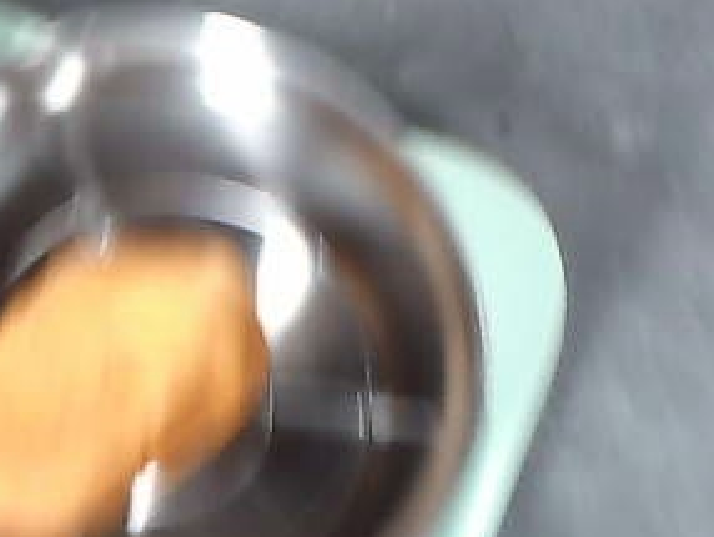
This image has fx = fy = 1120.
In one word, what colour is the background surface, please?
Grey

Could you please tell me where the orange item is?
In the shiny metal bowl

Could you estimate how far the point at [96, 390] is from the camera?
9.3 inches.

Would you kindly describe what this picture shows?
A blurry close-up shows an orange item inside a shiny, round metal container with a pale mint-green part beside it, against a grey surface.

